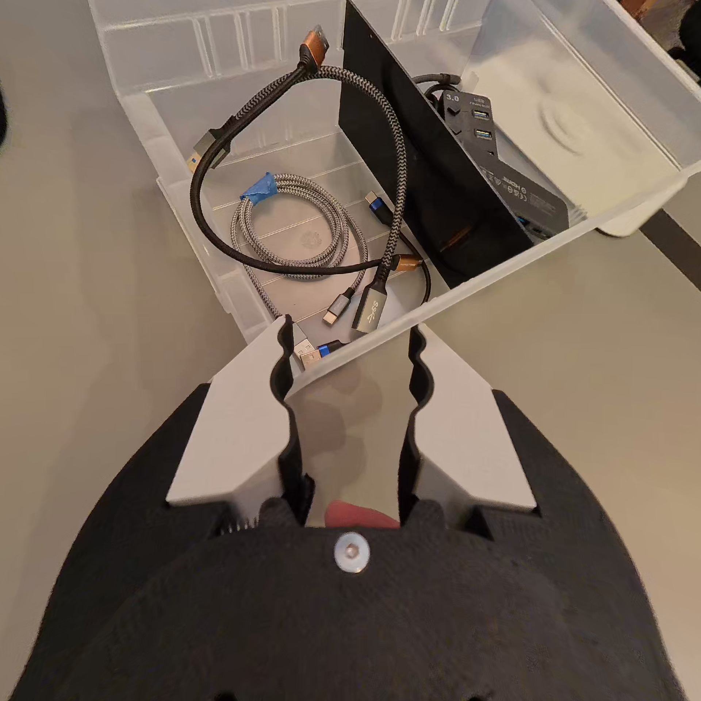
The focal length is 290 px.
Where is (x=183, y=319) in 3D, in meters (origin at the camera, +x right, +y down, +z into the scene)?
(-0.108, -0.020, 0.190)

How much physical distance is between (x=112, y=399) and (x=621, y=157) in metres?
0.487

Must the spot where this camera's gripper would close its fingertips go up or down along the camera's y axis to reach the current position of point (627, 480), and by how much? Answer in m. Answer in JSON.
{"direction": "down", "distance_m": 0.107}

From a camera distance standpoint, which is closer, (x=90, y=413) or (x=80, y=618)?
(x=80, y=618)

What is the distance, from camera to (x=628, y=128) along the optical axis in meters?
0.311

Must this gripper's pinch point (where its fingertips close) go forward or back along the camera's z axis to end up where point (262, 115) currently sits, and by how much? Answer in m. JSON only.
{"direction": "forward", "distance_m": 0.070}

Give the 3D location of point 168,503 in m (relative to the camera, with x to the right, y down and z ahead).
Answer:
(-0.037, 0.031, 0.060)

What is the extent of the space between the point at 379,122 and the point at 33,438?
0.282 metres

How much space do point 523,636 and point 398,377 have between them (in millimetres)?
164

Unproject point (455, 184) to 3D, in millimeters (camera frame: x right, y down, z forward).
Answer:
(63, -100, 177)

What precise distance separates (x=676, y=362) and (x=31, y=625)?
451mm

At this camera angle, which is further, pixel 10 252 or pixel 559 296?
pixel 559 296

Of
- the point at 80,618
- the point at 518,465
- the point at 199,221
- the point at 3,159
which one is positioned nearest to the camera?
the point at 80,618

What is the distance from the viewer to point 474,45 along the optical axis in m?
0.312

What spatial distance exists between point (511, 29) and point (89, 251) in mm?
467

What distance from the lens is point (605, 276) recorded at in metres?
0.258

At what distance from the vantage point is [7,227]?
18.7cm

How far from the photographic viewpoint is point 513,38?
0.325 meters

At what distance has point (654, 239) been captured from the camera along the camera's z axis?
0.921ft

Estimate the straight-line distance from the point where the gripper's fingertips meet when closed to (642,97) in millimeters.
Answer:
307

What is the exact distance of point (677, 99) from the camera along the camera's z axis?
0.213 m

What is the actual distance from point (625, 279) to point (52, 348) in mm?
433

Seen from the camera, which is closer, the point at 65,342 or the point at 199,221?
the point at 199,221

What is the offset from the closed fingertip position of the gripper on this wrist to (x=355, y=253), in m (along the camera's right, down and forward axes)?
(0.003, -0.057, 0.066)

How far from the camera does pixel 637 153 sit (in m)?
0.303

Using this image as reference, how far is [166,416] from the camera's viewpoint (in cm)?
17.3

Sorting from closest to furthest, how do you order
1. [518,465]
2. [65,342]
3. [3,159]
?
[518,465]
[65,342]
[3,159]
